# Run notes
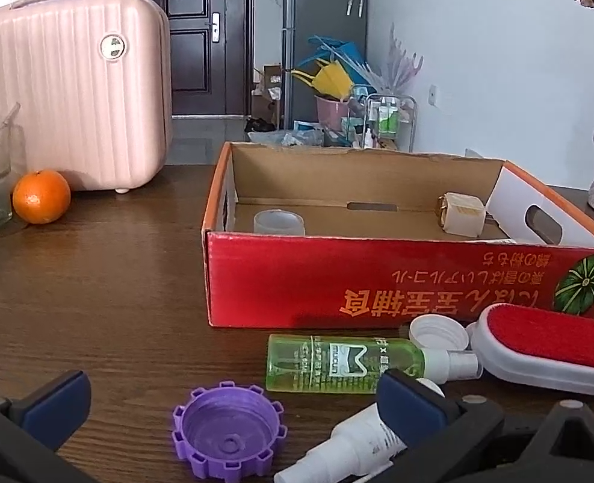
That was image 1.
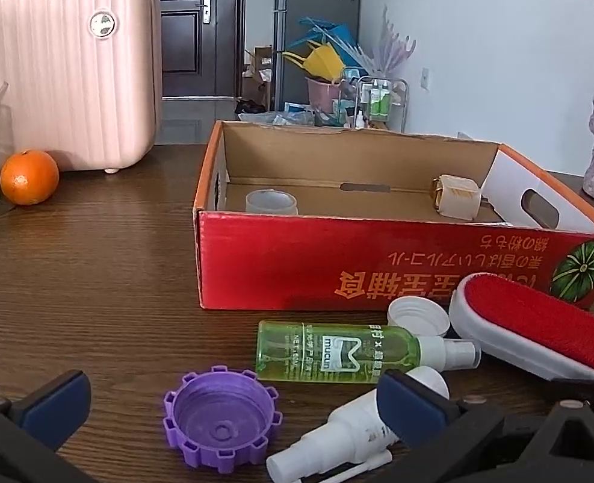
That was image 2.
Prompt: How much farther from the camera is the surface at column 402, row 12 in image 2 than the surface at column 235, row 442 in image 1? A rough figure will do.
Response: 72 in

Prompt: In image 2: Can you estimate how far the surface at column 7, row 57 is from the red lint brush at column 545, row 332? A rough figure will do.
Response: 21 in

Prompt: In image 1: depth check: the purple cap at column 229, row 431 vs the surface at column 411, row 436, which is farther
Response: The purple cap at column 229, row 431

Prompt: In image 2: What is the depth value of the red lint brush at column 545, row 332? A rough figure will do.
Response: 9 in

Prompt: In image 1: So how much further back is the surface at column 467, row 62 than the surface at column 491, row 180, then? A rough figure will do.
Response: 40 in

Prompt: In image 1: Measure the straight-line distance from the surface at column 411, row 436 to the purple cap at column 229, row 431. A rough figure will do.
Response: 5 in

